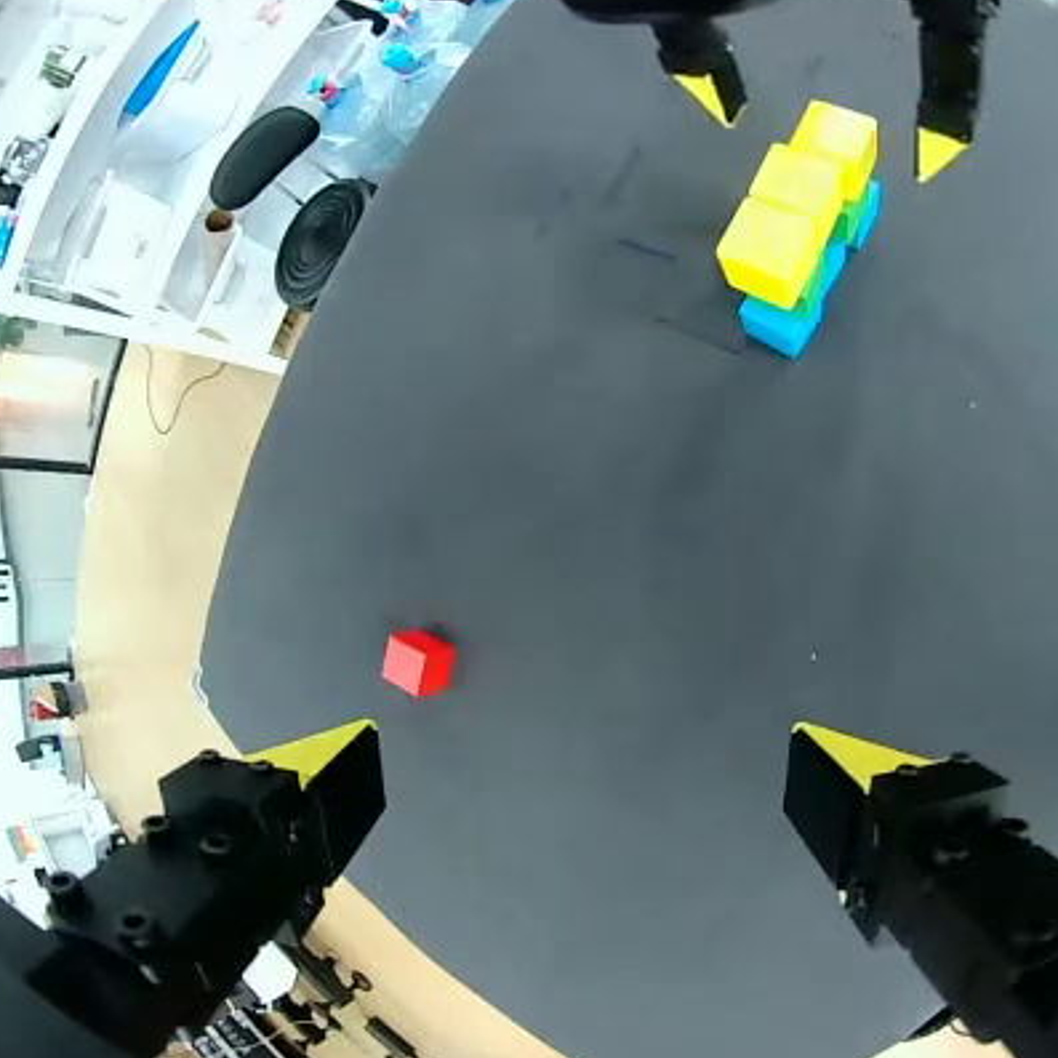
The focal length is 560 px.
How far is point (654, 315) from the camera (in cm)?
29.4
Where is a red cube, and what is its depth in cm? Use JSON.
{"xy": [414, 659], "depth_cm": 32.0}
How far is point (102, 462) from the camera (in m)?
2.23
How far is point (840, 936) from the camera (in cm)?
23.5
